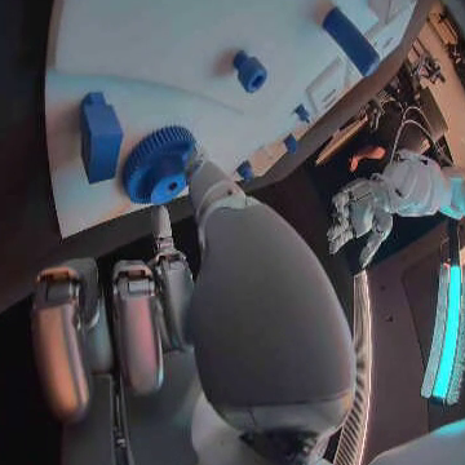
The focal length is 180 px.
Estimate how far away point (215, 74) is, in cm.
8.1
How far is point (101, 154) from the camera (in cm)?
6.0
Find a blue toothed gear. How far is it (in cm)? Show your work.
Location: (154, 172)
Endpoints: (148, 202), (166, 127)
Span in the image = √((166 − 148)² + (202 − 127)²) = 77 px
Real span ≈ 4.8 cm
Distance = focal length × real span ÷ span in the image = 180 × 4.8 ÷ 77 = 11.2 cm
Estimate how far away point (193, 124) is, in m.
0.113
